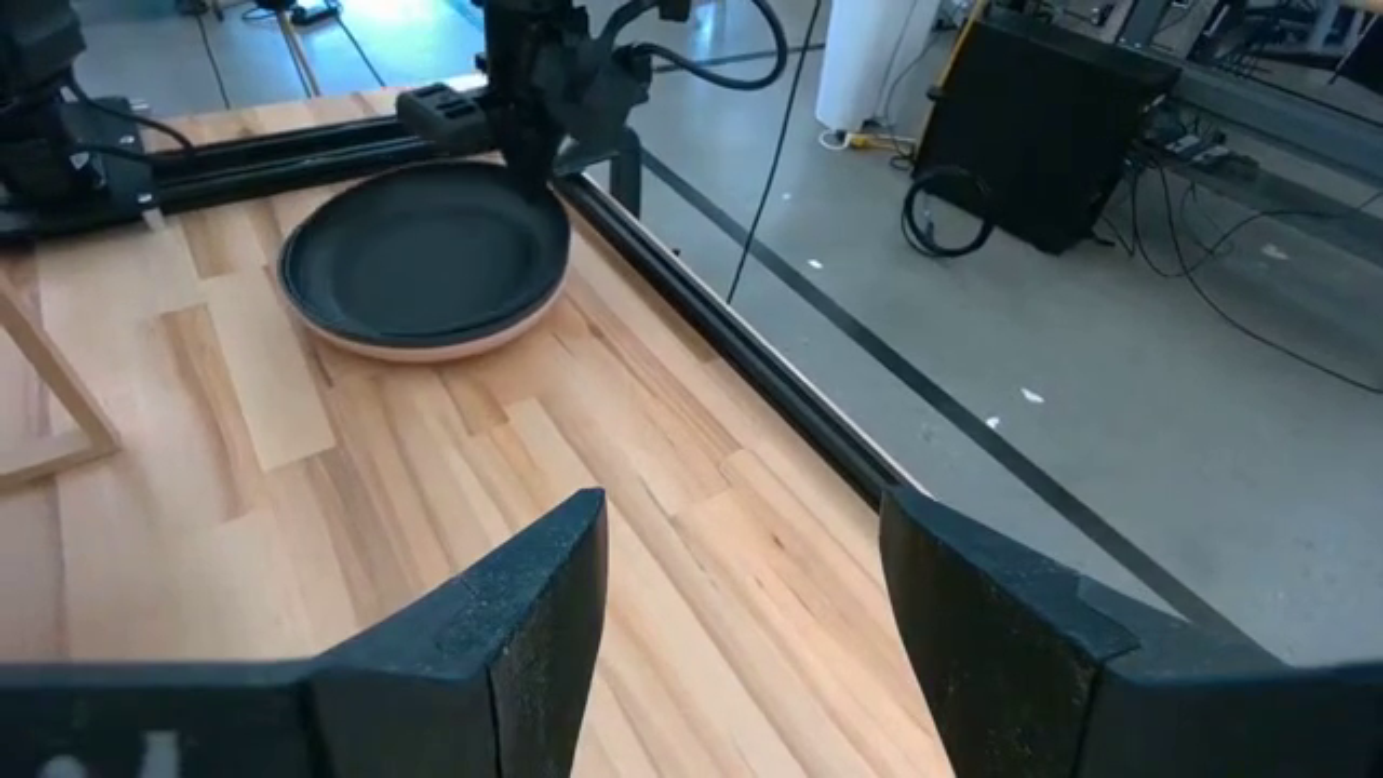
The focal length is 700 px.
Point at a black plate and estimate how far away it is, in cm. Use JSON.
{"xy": [424, 260], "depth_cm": 52.7}
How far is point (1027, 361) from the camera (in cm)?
193.5
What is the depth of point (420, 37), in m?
3.166
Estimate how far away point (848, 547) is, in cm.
40.4
